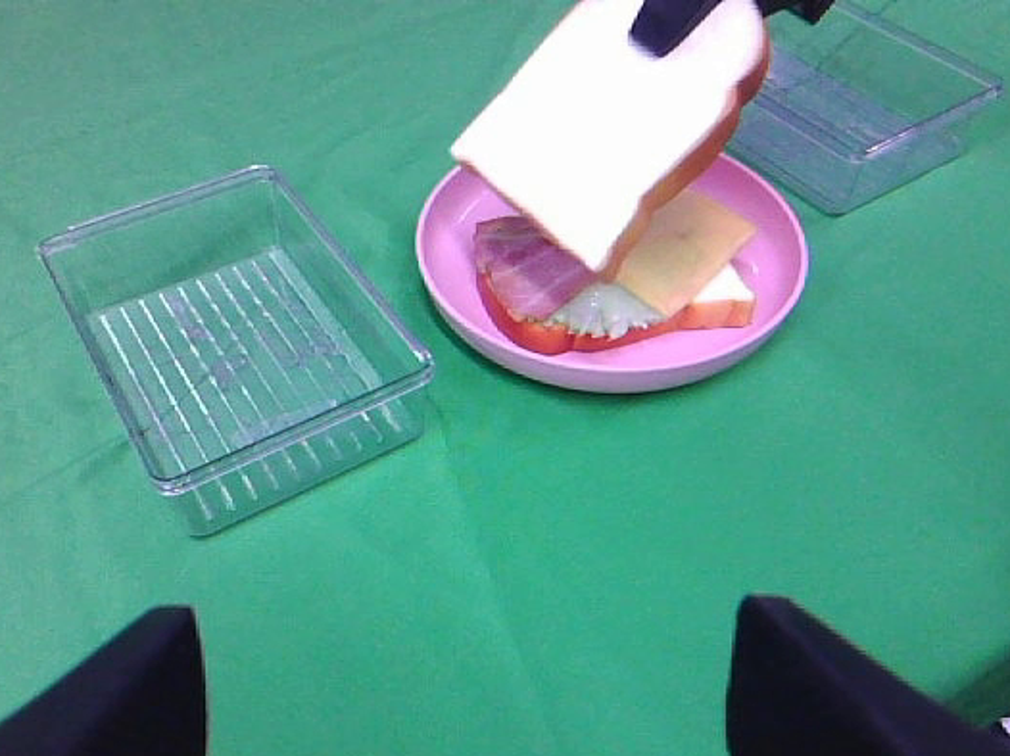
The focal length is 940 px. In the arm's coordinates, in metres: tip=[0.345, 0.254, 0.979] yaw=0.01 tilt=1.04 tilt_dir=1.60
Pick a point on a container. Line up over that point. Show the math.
Container: at (260, 369)
Where the gripper would land: below the picture
Offset right in the picture ~ -0.106 m
Offset up in the picture ~ 0.281 m
Picture right, in the arm's axes = (cos(yaw), sin(yaw)) = (cos(0.01), sin(0.01)) = (1.000, 0.010)
Picture up, in the arm's axes = (-sin(yaw), cos(yaw)) = (-0.010, 1.000)
Move = offset right * picture right + offset up * picture up = -0.106 * (1.000, 0.010) + 0.281 * (-0.010, 1.000) = (-0.109, 0.280) m
Target = tip + move = (0.345, 0.254) + (-0.109, 0.280) = (0.236, 0.534) m
Length of the move = sqrt((-0.109)**2 + 0.280**2) = 0.300 m
Lined up before the move (within 0.02 m)? 0.300 >= 0.02, so no
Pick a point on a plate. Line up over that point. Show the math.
Plate: at (673, 359)
Where the gripper would land: below the picture
Offset right in the picture ~ 0.109 m
Offset up in the picture ~ 0.280 m
Picture right, in the arm's axes = (cos(yaw), sin(yaw)) = (cos(0.01), sin(0.01)) = (1.000, 0.010)
Picture up, in the arm's axes = (-sin(yaw), cos(yaw)) = (-0.010, 1.000)
Move = offset right * picture right + offset up * picture up = 0.109 * (1.000, 0.010) + 0.280 * (-0.010, 1.000) = (0.106, 0.281) m
Target = tip + move = (0.345, 0.254) + (0.106, 0.281) = (0.451, 0.535) m
Length of the move = sqrt(0.106**2 + 0.281**2) = 0.300 m
Lined up before the move (within 0.02 m)? 0.300 >= 0.02, so no
